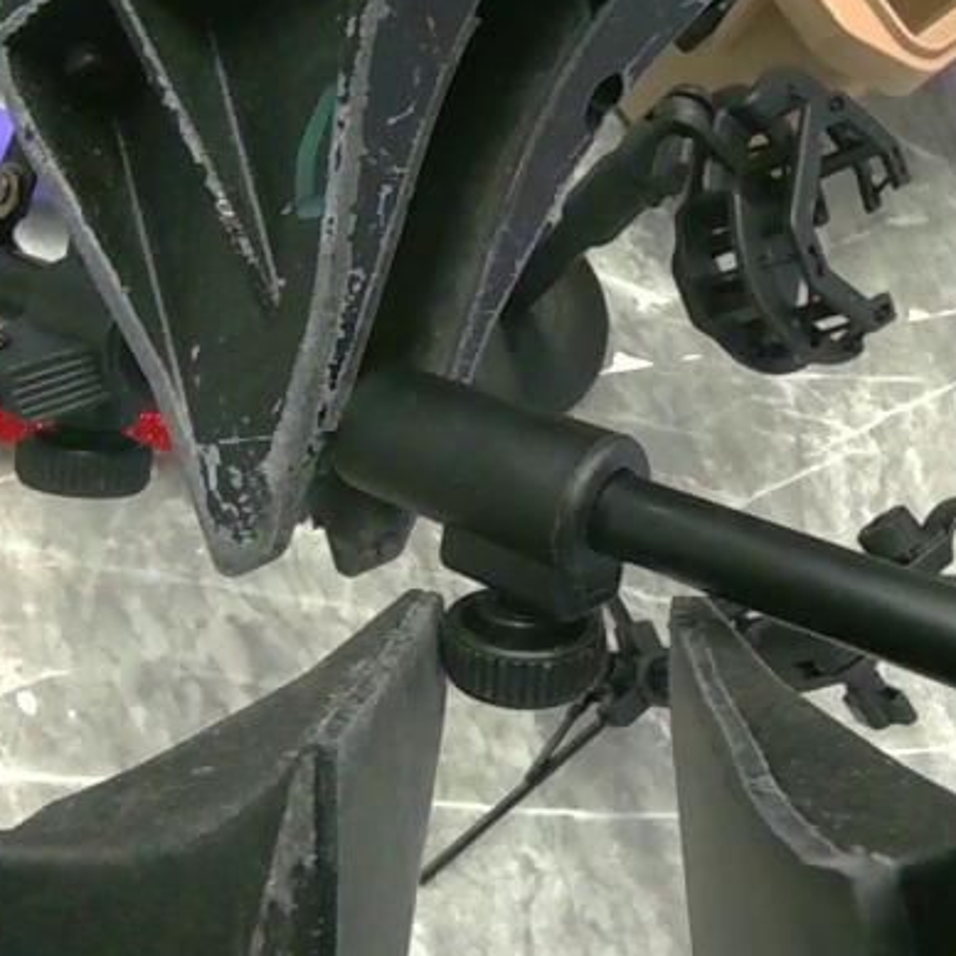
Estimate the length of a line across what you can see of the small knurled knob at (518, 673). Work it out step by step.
Real span ≈ 1.2 cm
Edge pixels: (511, 707), (531, 615)
Span in pixels = sqrt((531 - 511)^2 + (707 - 615)^2) = 94 px
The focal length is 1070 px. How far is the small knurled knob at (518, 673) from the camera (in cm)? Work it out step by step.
Depth = focal length * real span / span in pixels = 1070 * 1.2 / 94 = 13.7 cm
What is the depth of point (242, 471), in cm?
14.4
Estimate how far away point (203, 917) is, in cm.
6.1
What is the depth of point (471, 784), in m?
0.45
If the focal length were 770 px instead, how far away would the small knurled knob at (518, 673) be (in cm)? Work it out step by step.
Depth = focal length * real span / span in pixels = 770 * 1.2 / 94 = 9.8 cm
